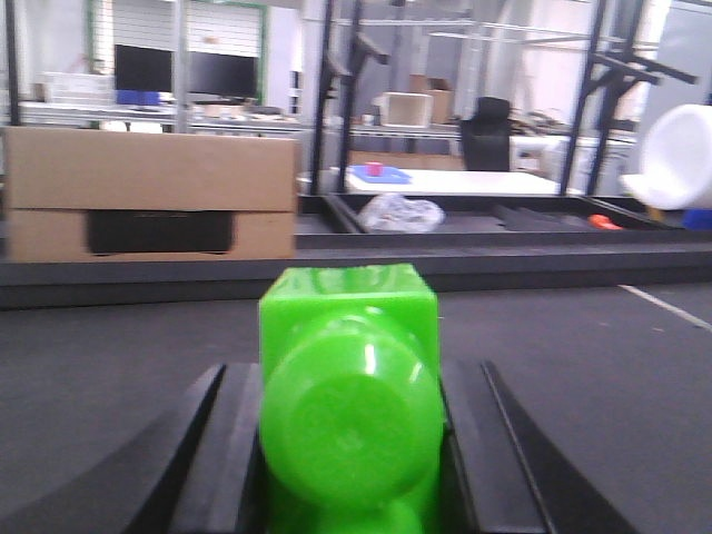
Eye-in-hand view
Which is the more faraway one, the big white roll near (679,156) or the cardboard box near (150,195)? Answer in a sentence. Of the big white roll near (679,156) and the cardboard box near (150,195), the one farther from the camera is the big white roll.
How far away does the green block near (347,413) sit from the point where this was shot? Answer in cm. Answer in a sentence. The green block near (347,413) appears at a camera distance of 8.0 cm.
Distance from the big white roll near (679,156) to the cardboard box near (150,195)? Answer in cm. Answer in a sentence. A string stretched from the cardboard box near (150,195) to the big white roll near (679,156) would measure 161.6 cm.
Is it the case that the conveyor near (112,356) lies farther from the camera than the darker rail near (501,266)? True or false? false
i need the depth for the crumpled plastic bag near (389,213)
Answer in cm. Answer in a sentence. The crumpled plastic bag near (389,213) sits 179.0 cm from the camera.
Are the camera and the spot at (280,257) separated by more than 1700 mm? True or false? false
